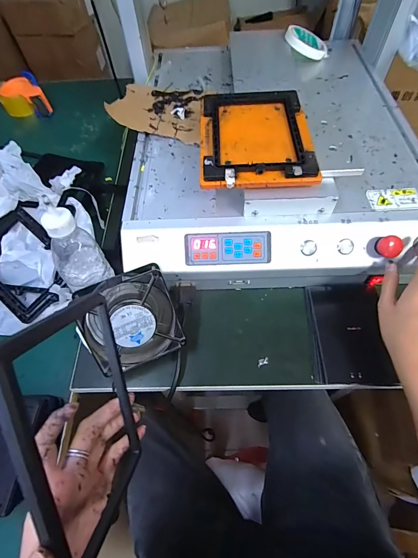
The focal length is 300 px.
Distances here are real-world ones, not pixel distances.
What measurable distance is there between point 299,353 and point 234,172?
26.4 cm

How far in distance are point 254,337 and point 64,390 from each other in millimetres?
283

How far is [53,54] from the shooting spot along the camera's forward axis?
155.4 centimetres

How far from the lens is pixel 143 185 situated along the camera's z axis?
452 millimetres

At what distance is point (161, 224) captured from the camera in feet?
1.355

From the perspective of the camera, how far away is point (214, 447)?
40.73 inches

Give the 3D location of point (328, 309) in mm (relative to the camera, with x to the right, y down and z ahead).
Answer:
(196, 49, 488)

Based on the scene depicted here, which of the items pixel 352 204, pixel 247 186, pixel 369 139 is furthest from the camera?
pixel 369 139

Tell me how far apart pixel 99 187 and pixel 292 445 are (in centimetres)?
61.7

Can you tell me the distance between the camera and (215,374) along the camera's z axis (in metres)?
0.426

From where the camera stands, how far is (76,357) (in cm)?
44.1

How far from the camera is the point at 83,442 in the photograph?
260 mm

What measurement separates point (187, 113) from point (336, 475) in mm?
647

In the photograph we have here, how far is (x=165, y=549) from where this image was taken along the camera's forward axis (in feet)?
1.375

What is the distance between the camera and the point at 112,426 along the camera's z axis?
0.284 m

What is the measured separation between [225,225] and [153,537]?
1.553 ft

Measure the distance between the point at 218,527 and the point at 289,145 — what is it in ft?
1.873

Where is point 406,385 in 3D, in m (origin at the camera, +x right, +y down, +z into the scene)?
(0.223, 0.120, 0.336)

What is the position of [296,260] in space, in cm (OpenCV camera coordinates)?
(12.1, -2.5, 40.8)

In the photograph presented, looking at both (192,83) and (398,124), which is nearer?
(398,124)

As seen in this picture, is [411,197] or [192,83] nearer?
[411,197]

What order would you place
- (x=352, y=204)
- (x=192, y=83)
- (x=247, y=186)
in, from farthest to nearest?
1. (x=192, y=83)
2. (x=352, y=204)
3. (x=247, y=186)
